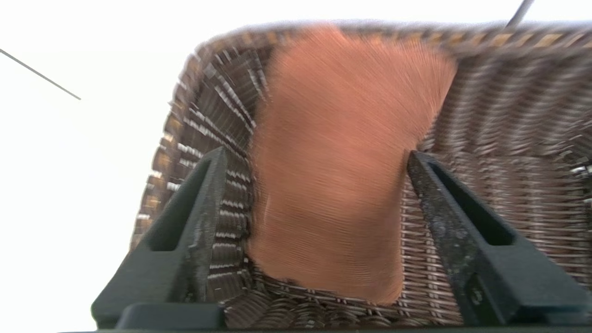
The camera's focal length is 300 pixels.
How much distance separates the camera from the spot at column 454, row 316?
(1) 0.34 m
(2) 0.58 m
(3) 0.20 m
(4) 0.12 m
3
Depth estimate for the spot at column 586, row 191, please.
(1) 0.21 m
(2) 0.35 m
1
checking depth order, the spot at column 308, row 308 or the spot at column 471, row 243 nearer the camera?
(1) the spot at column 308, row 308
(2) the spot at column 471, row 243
2
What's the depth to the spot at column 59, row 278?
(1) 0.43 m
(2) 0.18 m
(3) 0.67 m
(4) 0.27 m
4
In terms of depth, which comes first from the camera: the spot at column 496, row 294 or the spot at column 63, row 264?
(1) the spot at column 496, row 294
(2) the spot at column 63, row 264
1
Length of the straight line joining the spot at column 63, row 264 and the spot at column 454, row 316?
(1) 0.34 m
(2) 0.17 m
1
